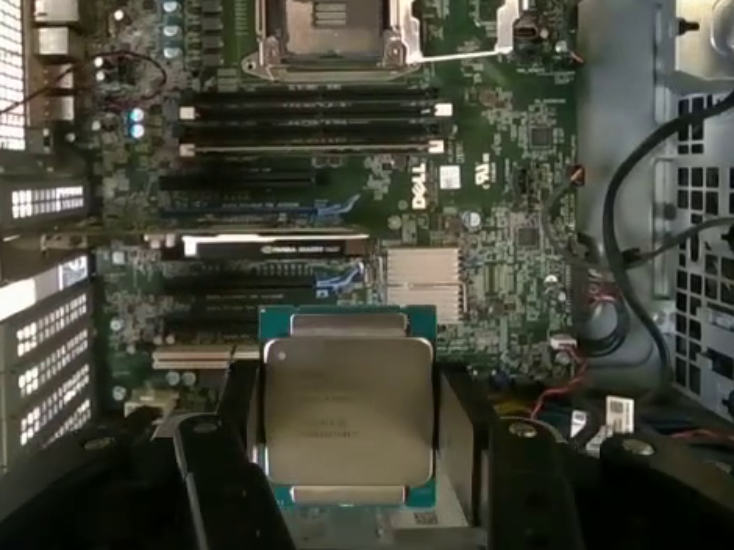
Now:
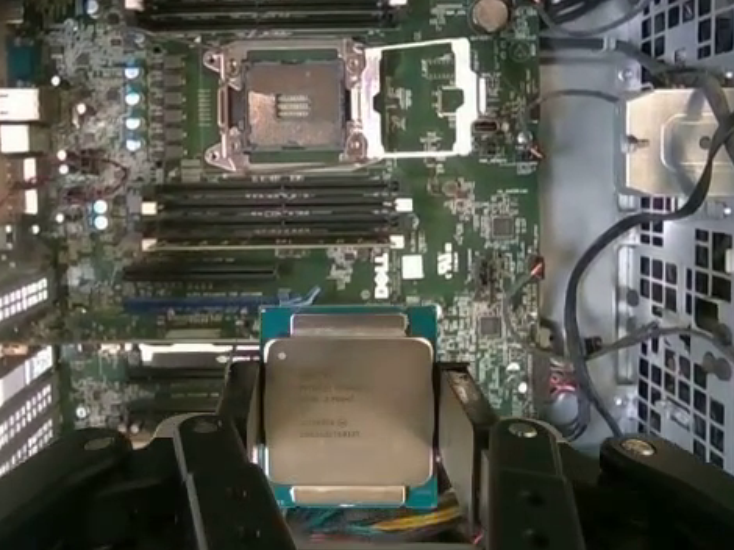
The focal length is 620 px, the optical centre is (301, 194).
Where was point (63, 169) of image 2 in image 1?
[99, 76]
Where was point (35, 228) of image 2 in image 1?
[71, 136]
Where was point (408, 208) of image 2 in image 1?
[447, 113]
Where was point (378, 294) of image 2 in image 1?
[416, 205]
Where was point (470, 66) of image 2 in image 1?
out of view
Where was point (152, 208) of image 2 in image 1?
[190, 113]
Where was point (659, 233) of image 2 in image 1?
[699, 140]
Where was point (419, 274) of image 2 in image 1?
[456, 184]
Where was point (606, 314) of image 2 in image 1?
[643, 230]
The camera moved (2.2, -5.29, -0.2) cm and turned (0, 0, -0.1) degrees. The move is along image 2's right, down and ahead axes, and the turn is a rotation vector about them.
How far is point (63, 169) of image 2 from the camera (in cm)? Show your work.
Same point in image 1: (99, 76)
Lens distortion: small
Corrected for the turn = (99, 76) rotated by (0, 0, 0.1) degrees = (99, 76)
Shift in y = 76 - 169 = -93 px
Pixels from centre = 76 - 194 = -118 px
Depth = (focal length × move down - pixels from centre × move ahead) / shift = (620 × (-5.29) - (-118) × (-0.2)) / (-93) = (-3279.8 - 23.6) / (-93) = -3303.4 / (-93) = 35.5 cm
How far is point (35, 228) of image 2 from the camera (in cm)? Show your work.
Same point in image 1: (71, 136)
Lens distortion: small
Corrected for the turn = (71, 136) rotated by (0, 0, 0.1) degrees = (71, 136)
Shift in y = 136 - 228 = -92 px
Pixels from centre = 136 - 194 = -58 px
Depth = (focal length × move down - pixels from centre × move ahead) / shift = (620 × (-5.29) - (-58) × (-0.2)) / (-92) = (-3279.8 - 11.6) / (-92) = -3291.4 / (-92) = 35.8 cm
